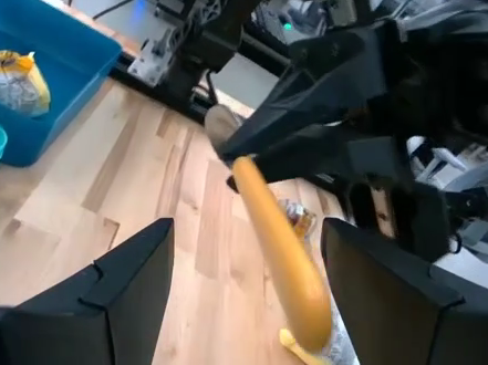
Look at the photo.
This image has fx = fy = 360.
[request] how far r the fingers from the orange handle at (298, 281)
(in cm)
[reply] 4 cm
